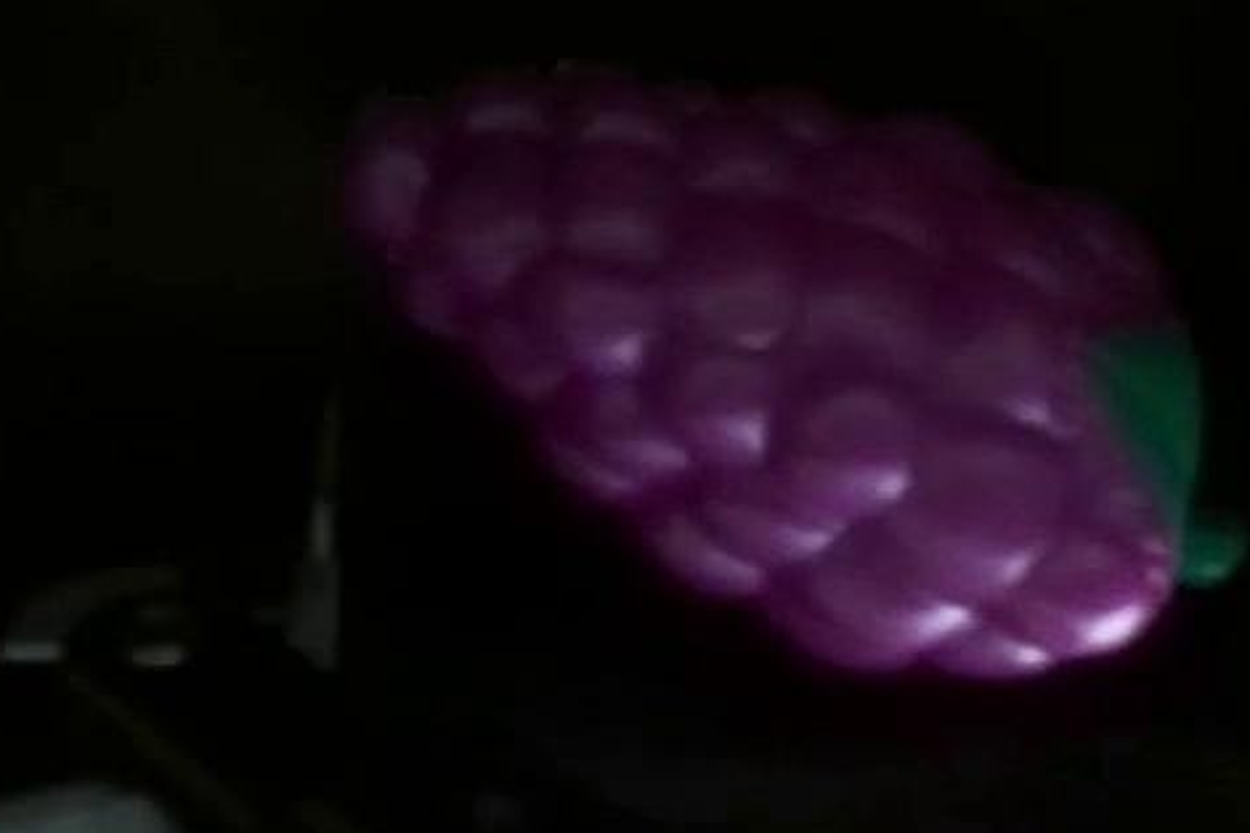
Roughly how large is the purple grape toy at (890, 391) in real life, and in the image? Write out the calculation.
Physical size ≈ 6.4 cm
Edge pixels: (424, 327), (1194, 434)
Size in the image = √((1194 - 424)² + (434 - 327)²) = 777 px
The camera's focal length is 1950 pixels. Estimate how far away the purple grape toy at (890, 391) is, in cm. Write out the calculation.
Distance from the camera = focal length · physical size / size in the image = 1950 · 6.4 / 777 = 16.1 cm
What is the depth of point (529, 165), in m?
0.158
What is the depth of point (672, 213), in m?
0.156
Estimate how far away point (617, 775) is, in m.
0.163
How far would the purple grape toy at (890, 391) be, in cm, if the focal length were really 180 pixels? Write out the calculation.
Distance from the camera = focal length · physical size / size in the image = 180 · 6.4 / 777 = 1.5 cm
